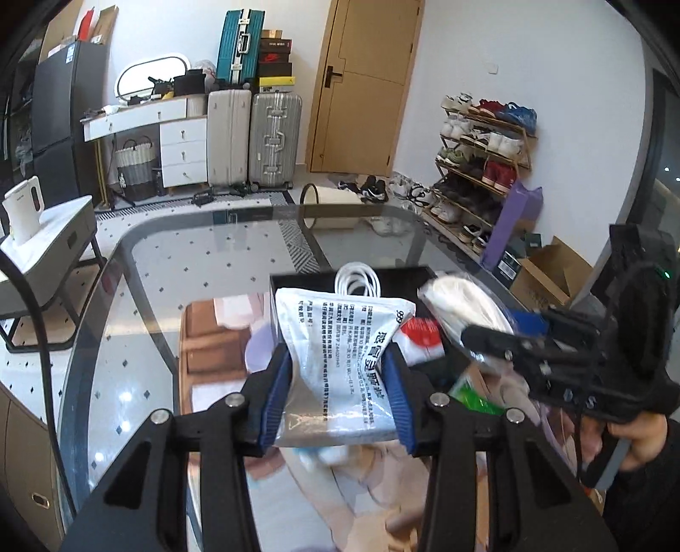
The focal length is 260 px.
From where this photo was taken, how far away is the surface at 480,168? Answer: It's 1385 millimeters away.
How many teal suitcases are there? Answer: There is one teal suitcase.
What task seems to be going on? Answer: A gripper seems to be picking up a white printed packet and moving it into or out of a black box.
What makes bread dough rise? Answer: Yeast
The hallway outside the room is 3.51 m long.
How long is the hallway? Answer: The hallway is 3.51 m long.
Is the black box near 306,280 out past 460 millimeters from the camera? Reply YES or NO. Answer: NO
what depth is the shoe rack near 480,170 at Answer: About 1382 millimeters.
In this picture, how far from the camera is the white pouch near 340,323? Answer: Looks like 119 millimeters.
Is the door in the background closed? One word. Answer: Yes
